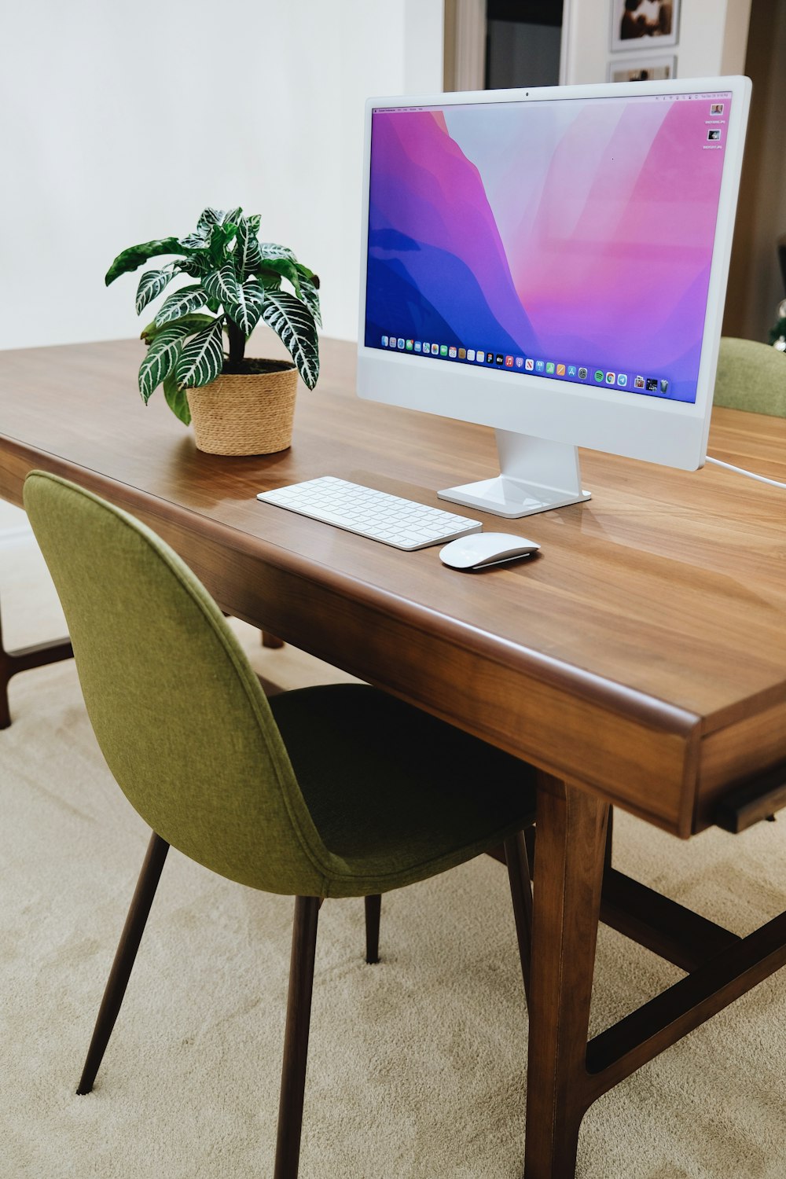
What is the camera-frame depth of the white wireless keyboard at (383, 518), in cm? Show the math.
Edges: (258, 495), (480, 529)
True size across the line of sight ≈ 27.7 cm
Apparent size = √((480 − 258)² + (529 − 495)²) = 225 px
Focal length ≈ 1050 px
Depth = focal length × true size ÷ apparent size = 1050 × 27.7 ÷ 225 = 129.3 cm
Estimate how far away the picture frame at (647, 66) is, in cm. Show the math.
Edges: (609, 70), (676, 65)
True size across the line of sight ≈ 23.6 cm
Apparent size = √((676 − 609)² + (70 − 65)²) = 67 px
Depth = focal length × true size ÷ apparent size = 1050 × 23.6 ÷ 67 = 369.9 cm
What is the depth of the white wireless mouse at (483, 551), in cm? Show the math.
Edges: (441, 563), (533, 541)
True size across the line of sight ≈ 10.1 cm
Apparent size = √((533 − 441)² + (563 − 541)²) = 95 px
Depth = focal length × true size ÷ apparent size = 1050 × 10.1 ÷ 95 = 111.6 cm
